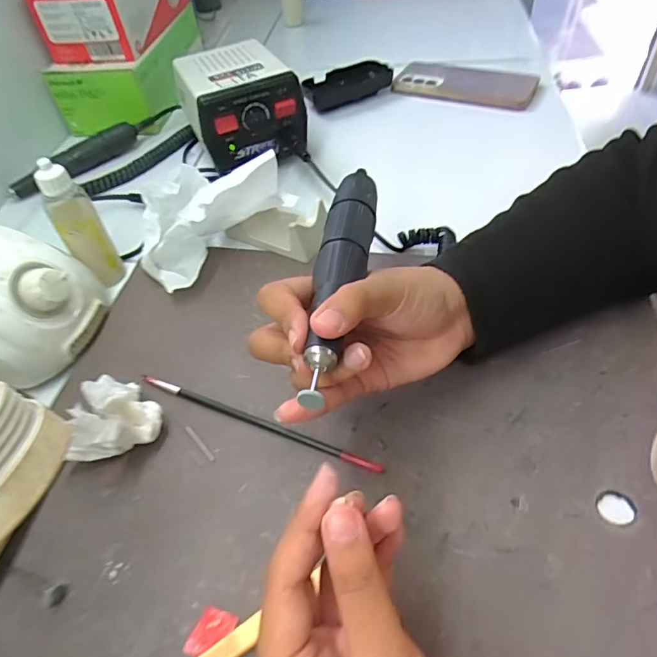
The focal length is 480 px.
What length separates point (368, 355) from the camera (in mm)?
219

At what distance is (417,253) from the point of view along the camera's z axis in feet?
1.28

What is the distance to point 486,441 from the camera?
282 millimetres

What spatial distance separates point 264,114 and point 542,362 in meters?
0.32

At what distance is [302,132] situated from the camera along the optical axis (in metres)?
0.47

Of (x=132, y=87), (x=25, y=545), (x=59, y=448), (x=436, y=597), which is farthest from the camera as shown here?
(x=132, y=87)

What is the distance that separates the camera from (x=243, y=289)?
380mm

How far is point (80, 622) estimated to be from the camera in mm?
236

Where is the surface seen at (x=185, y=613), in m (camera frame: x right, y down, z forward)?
(-0.070, 0.139, 0.235)

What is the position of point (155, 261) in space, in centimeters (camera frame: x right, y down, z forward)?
(-14.1, -5.5, 38.6)

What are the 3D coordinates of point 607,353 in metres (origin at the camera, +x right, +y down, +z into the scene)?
(0.181, 0.016, 0.315)

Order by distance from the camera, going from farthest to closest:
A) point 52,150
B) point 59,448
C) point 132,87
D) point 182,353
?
1. point 52,150
2. point 132,87
3. point 182,353
4. point 59,448

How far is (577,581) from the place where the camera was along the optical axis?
0.23m

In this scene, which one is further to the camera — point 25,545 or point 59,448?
point 25,545

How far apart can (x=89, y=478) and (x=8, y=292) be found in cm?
13.1

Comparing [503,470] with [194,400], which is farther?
[194,400]

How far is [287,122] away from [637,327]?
34.2 cm

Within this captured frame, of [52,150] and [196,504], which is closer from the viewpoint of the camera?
[196,504]

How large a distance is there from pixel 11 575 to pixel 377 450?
0.673ft

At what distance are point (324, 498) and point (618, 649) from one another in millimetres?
153

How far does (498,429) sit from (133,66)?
51.6 centimetres

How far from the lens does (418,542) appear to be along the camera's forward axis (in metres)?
0.25

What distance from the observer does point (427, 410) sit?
29.8cm
